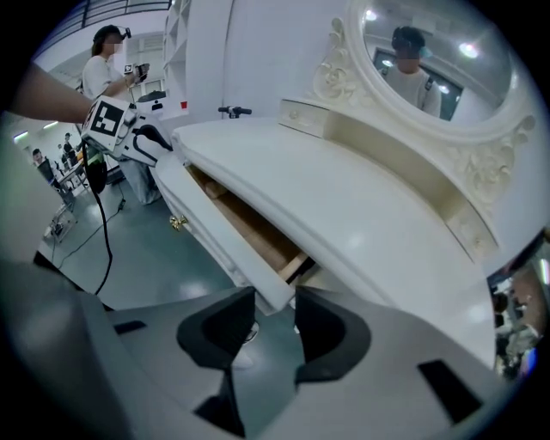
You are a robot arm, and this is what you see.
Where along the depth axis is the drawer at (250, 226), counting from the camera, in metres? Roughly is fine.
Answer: 0.26 meters
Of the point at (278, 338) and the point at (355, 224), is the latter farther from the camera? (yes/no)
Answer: no
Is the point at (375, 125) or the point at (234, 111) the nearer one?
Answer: the point at (375, 125)
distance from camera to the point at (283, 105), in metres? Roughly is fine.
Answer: 0.31 meters
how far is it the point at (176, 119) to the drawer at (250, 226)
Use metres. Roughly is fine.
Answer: 0.88 meters
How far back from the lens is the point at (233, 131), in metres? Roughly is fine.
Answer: 0.25 meters
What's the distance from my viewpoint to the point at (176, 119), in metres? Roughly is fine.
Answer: 0.53 meters
